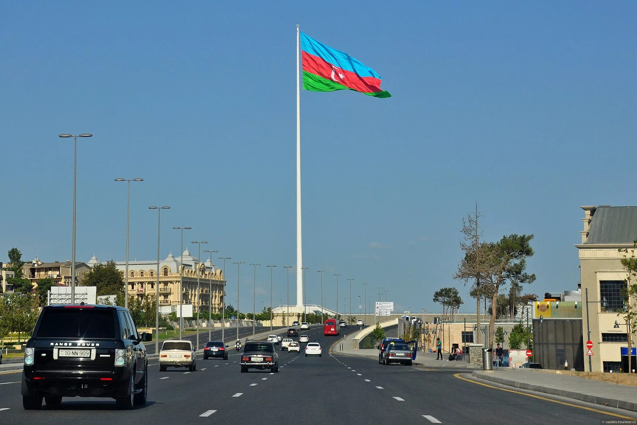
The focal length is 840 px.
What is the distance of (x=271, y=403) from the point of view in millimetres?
18969

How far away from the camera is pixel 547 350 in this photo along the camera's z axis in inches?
2889

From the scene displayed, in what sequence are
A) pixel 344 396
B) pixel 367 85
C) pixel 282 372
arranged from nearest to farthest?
pixel 344 396
pixel 282 372
pixel 367 85

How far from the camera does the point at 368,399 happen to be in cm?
2106

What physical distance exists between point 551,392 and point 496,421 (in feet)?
33.0

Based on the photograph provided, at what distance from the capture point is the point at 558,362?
71.7m

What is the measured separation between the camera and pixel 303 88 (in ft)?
244

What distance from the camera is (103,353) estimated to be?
15.6m

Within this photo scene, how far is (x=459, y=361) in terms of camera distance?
61.9 meters

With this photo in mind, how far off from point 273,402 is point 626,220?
52.0 m

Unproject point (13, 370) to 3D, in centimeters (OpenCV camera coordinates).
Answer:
(-1441, 746, 3988)

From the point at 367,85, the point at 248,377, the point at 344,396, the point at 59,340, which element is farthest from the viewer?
the point at 367,85

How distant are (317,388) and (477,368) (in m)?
26.6

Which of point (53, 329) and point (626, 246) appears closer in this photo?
point (53, 329)

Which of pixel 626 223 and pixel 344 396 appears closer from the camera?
pixel 344 396

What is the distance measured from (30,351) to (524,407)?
10520 millimetres

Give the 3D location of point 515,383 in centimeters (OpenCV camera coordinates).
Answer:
(673, 582, 2877)

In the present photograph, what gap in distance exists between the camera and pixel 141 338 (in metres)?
18.0

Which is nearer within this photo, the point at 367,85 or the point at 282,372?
the point at 282,372

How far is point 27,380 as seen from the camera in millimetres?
15547

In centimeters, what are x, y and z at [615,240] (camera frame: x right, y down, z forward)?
(2222, 208, 6312)

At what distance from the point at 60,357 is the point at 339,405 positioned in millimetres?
6471

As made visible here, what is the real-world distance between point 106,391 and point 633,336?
159ft
